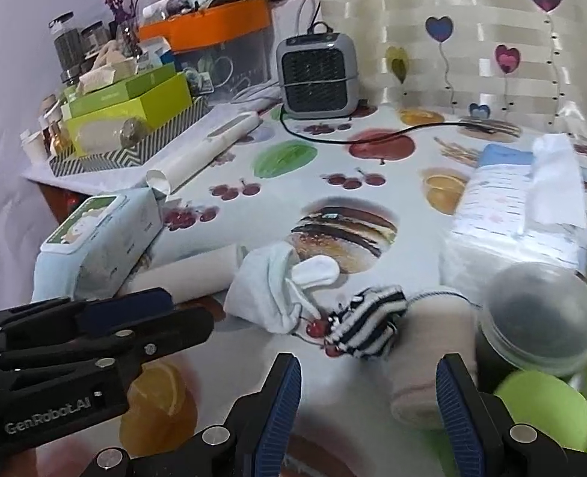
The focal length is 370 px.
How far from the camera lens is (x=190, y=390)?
232 mm

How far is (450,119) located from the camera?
1.599 ft

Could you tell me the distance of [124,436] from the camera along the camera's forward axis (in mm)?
211

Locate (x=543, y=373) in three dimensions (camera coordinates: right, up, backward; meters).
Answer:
(0.107, -0.058, -0.126)

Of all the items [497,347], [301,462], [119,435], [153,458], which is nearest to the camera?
[153,458]

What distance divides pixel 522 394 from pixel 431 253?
16.9 centimetres

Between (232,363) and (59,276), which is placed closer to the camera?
(232,363)

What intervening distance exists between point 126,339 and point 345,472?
0.430 ft

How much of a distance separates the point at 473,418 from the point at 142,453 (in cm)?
21.5

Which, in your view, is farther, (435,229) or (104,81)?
(104,81)

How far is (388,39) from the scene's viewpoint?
1.903ft

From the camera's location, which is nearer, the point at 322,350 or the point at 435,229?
the point at 322,350

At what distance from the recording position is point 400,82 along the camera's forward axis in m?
0.617

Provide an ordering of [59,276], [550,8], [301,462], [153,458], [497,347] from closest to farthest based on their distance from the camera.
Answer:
[153,458] < [497,347] < [301,462] < [59,276] < [550,8]

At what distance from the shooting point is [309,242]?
0.325m

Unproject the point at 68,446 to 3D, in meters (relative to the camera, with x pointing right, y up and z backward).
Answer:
(-0.181, -0.147, -0.211)

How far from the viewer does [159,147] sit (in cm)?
61.6

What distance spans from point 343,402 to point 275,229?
0.611 ft

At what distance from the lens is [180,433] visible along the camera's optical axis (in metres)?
0.207

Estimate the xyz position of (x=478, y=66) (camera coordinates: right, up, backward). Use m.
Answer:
(0.289, 0.294, -0.510)

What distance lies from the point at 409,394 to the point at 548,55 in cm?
60.6

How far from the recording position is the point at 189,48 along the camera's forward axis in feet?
2.230

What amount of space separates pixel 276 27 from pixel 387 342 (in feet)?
2.572
